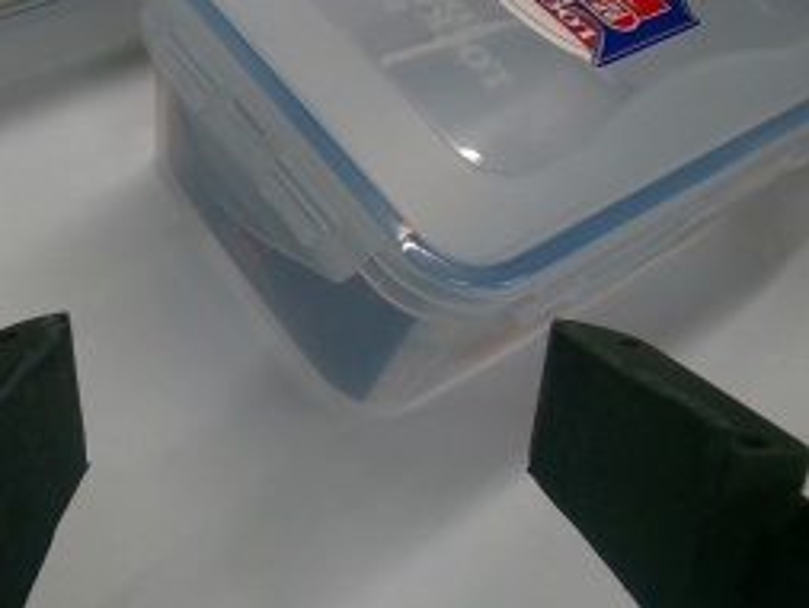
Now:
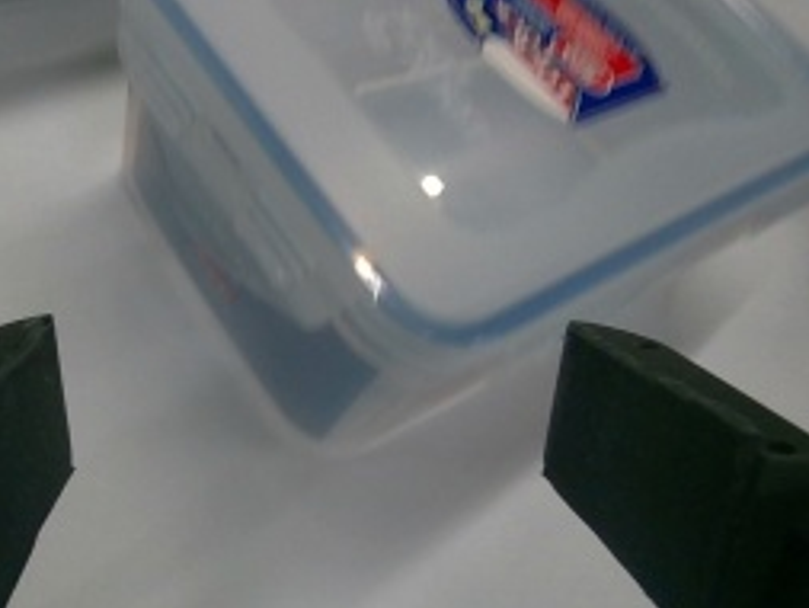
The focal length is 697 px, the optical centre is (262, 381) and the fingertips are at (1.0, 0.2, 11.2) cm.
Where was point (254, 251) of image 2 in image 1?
[281, 213]
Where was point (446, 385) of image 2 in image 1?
[480, 328]
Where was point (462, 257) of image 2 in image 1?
[488, 200]
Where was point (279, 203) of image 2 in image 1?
[302, 163]
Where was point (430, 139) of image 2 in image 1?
[451, 91]
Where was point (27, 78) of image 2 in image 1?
[62, 77]
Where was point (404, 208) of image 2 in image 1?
[426, 158]
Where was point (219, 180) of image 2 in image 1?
[244, 149]
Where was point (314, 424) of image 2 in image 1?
[354, 384]
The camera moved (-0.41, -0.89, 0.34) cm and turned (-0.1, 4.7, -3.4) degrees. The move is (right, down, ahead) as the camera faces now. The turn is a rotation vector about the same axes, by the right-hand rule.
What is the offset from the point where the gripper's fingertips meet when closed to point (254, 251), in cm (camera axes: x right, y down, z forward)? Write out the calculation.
Match in image 1: (281, 213)
Lens distortion: small
Corrected for the turn = (281, 213) rotated by (0.1, -4.7, 3.4) degrees = (234, 211)
Parallax in y = 211 − 251 = -40 px
Pixels from centre = 211 − 381 = -170 px
Depth = (focal length × move down − pixels from centre × move ahead) / parallax = (697 × (-0.89) − (-170) × 0.34) / (-40) = (-620.33 − (-57.8)) / (-40) = -562.53 / (-40) = 14.1 cm
Right of the camera = (x − centre x) × depth / focal length = (254 − 262) × 14.1 / 697 = -0.2 cm
Down from the camera = (y − centre y) × depth / focal length = (251 − 381) × 14.1 / 697 = -2.6 cm
From the fingertips = (right, down, depth) − fingertips = (-0.2, -2.6, 14.1) − (1.0, 0.2, 11.2) = (-1.2, -2.8, 2.9) cm
Between the fingers? no
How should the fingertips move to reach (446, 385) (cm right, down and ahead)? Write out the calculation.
Match in image 1: (480, 328)
Lens distortion: small
Corrected for the turn = (480, 328) rotated by (0.1, -4.7, 3.4) degrees = (421, 339)
Parallax in y = 339 − 385 = -46 px
Pixels from centre = 339 − 381 = -42 px
Depth = (focal length × move down − pixels from centre × move ahead) / parallax = (697 × (-0.89) − (-42) × 0.34) / (-46) = (-620.33 − (-14.28)) / (-46) = -606.05 / (-46) = 13.2 cm
Right of the camera = (x − centre x) × depth / focal length = (446 − 262) × 13.2 / 697 = 3.5 cm
Down from the camera = (y − centre y) × depth / focal length = (385 − 381) × 13.2 / 697 = 0.1 cm
From the fingertips = (right, down, depth) − fingertips = (3.5, 0.1, 13.2) − (1.0, 0.2, 11.2) = (2.5, -0.1, 2.0) cm
Between the fingers? no
